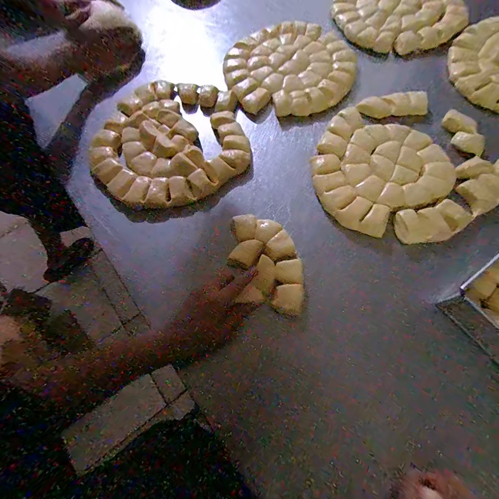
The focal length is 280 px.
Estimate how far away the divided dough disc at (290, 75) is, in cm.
57.7
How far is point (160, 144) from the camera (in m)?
0.49
